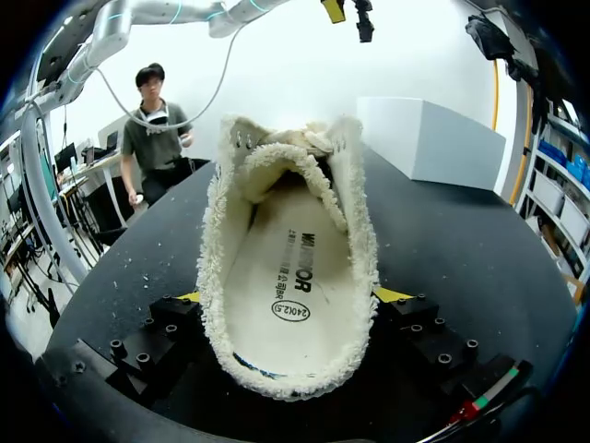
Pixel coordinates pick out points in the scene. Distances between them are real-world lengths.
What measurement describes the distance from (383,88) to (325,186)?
1.518 meters

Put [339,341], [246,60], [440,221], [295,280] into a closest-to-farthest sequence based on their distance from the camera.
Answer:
[339,341], [295,280], [440,221], [246,60]

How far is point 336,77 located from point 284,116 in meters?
0.496

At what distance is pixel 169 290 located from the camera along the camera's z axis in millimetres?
115

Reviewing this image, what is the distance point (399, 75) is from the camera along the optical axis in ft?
3.349

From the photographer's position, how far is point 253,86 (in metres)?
1.193

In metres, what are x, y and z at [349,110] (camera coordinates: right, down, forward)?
(0.398, -0.812, 1.252)

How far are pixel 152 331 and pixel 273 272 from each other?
6.9 cm

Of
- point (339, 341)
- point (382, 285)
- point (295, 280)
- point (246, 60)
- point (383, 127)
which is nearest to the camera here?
point (339, 341)

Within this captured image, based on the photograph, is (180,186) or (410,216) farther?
(180,186)

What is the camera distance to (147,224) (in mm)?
185

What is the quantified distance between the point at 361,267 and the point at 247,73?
158.3cm

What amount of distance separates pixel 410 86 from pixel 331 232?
1.632m

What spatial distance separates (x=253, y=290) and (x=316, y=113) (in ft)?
4.816

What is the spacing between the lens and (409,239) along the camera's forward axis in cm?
16.4

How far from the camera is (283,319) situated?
0.078 metres

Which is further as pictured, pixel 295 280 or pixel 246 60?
pixel 246 60

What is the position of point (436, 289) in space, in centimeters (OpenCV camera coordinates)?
(10.7, 5.3, 11.3)

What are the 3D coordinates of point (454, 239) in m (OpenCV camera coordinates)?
(0.171, 0.022, 0.158)

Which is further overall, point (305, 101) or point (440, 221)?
point (305, 101)

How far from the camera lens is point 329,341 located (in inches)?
2.67

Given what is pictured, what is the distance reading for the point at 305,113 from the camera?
4.258 feet

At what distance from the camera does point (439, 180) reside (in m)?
0.286
